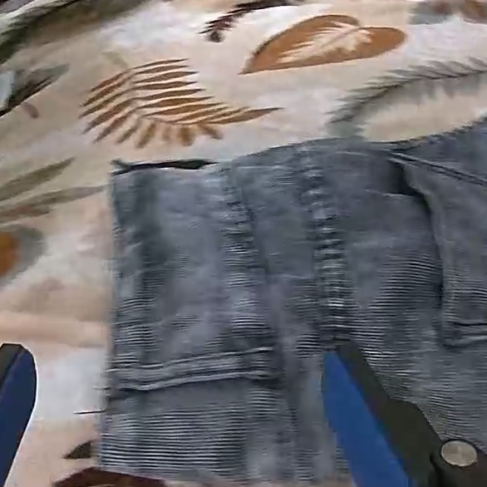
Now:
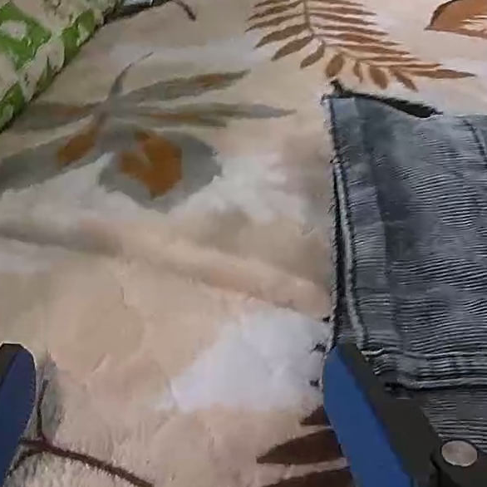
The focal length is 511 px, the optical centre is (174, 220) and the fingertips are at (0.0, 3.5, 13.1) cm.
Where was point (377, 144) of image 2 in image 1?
[146, 206]
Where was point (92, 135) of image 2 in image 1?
out of view
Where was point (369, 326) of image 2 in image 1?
[118, 351]
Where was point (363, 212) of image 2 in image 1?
[129, 264]
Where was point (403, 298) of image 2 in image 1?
[152, 325]
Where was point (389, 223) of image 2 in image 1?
[148, 269]
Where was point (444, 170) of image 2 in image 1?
[196, 216]
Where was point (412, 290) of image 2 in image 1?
[160, 318]
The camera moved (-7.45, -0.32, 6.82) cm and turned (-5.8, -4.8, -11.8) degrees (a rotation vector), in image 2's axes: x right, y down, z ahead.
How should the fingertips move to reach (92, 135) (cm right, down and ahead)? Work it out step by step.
Same point in image 1: out of view, so can't triangulate
Depth by eye ≈ 26.8 cm
Right of the camera = (x − centre x) × depth ÷ focal length = (92 − 174) × 26.8 ÷ 511 = -4.3 cm
Down from the camera = (y − centre y) × depth ÷ focal length = (135 − 220) × 26.8 ÷ 511 = -4.5 cm
From the fingertips = (right, down, depth) − fingertips = (-4.3, -4.5, 26.8) − (0.0, 3.5, 13.1) = (-4.3, -8.0, 13.7) cm
Between the fingers? no
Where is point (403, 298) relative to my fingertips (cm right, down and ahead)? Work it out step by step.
Same point in image 1: (152, 325)
Lens distortion: too large to triangulate
Depth by eye ≈ 15.4 cm
Right of the camera ≈ 7.5 cm
Down from the camera ≈ 2.6 cm
From the fingertips = (right, down, depth) − fingertips = (7.5, 2.6, 15.4) − (0.0, 3.5, 13.1) = (7.5, -0.9, 2.3) cm
Between the fingers? no
